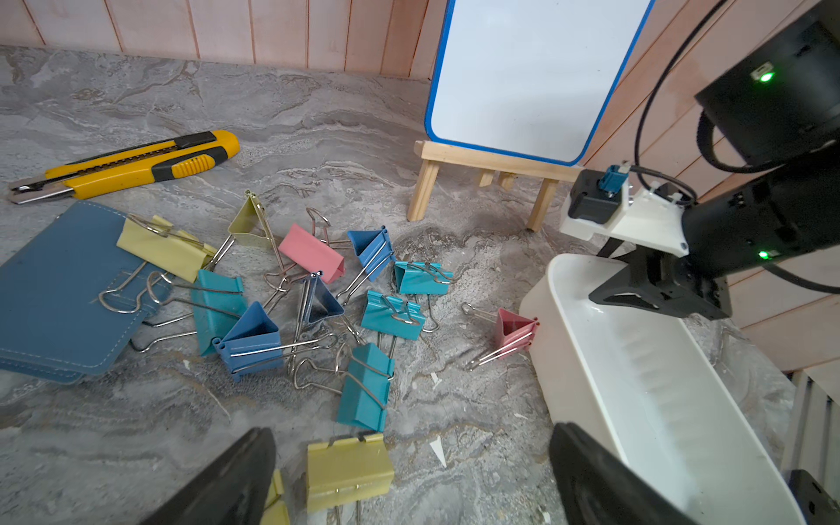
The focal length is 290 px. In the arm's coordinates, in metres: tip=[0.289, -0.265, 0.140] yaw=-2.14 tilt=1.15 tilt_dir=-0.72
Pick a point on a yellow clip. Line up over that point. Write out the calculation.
Yellow clip: at (348, 473)
Going straight down, the gripper lands at: (354, 468)
Offset right in the picture ≈ -0.003 m
Offset up in the picture ≈ -0.003 m
Picture right, in the arm's axes = (cos(yaw), sin(yaw)) = (cos(-2.14), sin(-2.14)) = (-0.539, -0.842)
Picture up, in the arm's axes = (-sin(yaw), cos(yaw)) = (0.842, -0.539)
Move = offset right × picture right + offset up × picture up = -0.003 × (-0.539, -0.842) + (-0.003) × (0.842, -0.539) = (-0.001, 0.004) m
Target = tip + move = (0.289, -0.265) + (-0.001, 0.004) = (0.288, -0.261) m
Distance to move = √((-0.001)² + 0.004²) = 0.004 m
Lined up before moving (within 0.02 m)? 0.004 < 0.02, so yes
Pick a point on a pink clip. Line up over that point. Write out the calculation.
Pink clip: at (512, 329)
Going straight down, the gripper lands at: (354, 468)
Offset right in the picture ≈ 0.127 m
Offset up in the picture ≈ 0.100 m
Picture right, in the arm's axes = (cos(yaw), sin(yaw)) = (cos(-2.14), sin(-2.14)) = (-0.539, -0.842)
Picture up, in the arm's axes = (-sin(yaw), cos(yaw)) = (0.842, -0.539)
Move = offset right × picture right + offset up × picture up = 0.127 × (-0.539, -0.842) + 0.100 × (0.842, -0.539) = (0.016, -0.161) m
Target = tip + move = (0.289, -0.265) + (0.016, -0.161) = (0.305, -0.426) m
Distance to move = √(0.016² + (-0.161)²) = 0.162 m
Lined up before moving (within 0.02 m)? 0.162 ≥ 0.02, so no
